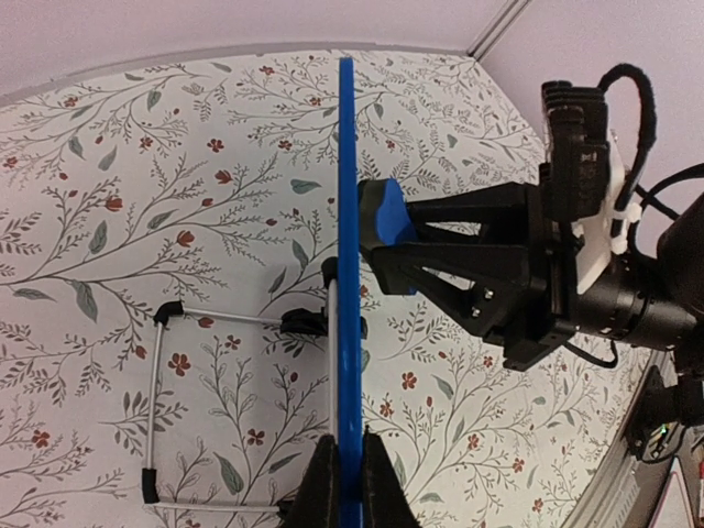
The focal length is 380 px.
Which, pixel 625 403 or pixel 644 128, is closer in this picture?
pixel 644 128

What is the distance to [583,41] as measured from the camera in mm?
546

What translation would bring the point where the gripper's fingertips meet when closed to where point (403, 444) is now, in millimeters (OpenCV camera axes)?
(47, 110, 204)

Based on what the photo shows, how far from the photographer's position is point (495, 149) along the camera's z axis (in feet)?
1.81

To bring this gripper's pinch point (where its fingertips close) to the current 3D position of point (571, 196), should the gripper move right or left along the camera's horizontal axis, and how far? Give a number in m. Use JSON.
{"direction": "right", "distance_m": 0.086}

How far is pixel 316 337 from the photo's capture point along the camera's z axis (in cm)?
30.9

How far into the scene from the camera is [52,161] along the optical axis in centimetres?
26.7

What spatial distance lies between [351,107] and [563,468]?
0.46 meters

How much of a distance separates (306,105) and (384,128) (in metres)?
0.10

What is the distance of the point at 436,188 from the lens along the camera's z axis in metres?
0.45

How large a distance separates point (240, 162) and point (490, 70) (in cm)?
67.2

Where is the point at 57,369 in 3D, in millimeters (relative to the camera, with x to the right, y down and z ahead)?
(-215, 81, 211)

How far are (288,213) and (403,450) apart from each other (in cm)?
23.9

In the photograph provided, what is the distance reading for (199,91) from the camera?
1.201 ft

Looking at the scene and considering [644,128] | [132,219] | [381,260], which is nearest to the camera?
[644,128]

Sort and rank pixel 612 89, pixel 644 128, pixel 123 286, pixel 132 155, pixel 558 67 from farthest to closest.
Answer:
1. pixel 558 67
2. pixel 612 89
3. pixel 132 155
4. pixel 123 286
5. pixel 644 128

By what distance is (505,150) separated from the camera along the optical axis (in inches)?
22.29

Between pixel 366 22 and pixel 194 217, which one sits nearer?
pixel 194 217

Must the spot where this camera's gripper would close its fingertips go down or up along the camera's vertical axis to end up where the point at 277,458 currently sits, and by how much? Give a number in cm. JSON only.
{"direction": "down", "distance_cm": 9.9}

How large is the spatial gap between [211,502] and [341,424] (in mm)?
219

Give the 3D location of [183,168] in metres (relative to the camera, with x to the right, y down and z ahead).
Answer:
(-0.155, -0.084, 0.321)

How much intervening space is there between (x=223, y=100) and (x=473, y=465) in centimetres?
46.0

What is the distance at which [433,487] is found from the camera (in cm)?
28.9

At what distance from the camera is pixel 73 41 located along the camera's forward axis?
28.8 cm

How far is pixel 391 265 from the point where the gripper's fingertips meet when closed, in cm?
11.7

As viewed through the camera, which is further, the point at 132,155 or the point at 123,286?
the point at 132,155

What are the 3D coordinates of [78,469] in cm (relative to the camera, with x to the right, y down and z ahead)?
(-19.2, 14.9, 18.9)
